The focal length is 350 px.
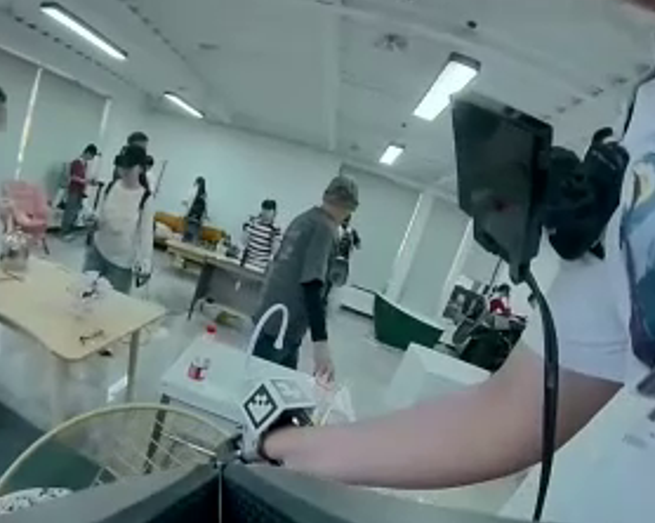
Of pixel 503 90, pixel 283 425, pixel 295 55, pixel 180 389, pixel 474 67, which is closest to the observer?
pixel 283 425

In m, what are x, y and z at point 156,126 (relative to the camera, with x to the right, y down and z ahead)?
(-2.494, -2.164, 4.879)

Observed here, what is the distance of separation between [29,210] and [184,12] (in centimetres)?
315.2

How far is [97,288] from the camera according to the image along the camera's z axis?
1270mm

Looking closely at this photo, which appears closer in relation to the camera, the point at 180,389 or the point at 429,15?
the point at 180,389

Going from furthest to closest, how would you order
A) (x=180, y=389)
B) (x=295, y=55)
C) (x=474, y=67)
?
1. (x=295, y=55)
2. (x=474, y=67)
3. (x=180, y=389)

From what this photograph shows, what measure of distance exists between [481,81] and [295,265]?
90.23 inches

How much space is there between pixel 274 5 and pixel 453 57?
1.346 meters

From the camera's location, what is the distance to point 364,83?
11.731ft

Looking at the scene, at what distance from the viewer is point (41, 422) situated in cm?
135.0

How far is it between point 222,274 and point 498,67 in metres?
3.057

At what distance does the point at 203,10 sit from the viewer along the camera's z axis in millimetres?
2601

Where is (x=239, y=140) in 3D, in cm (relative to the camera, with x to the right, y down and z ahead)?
(-122.6, -181.7, 505.0)

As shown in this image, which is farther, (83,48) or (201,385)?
(83,48)

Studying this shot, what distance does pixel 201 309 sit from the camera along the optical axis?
3.810m

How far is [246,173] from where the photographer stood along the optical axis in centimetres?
513.2

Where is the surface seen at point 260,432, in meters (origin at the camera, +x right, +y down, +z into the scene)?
(-0.086, 0.245, 0.470)

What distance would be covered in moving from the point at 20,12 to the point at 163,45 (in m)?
1.831

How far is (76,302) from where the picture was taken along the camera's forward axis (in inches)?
47.26

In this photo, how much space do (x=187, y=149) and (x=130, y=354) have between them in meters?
4.134

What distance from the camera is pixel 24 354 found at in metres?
1.761

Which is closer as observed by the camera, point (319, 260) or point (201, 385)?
point (201, 385)

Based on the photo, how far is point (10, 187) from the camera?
3.272 metres
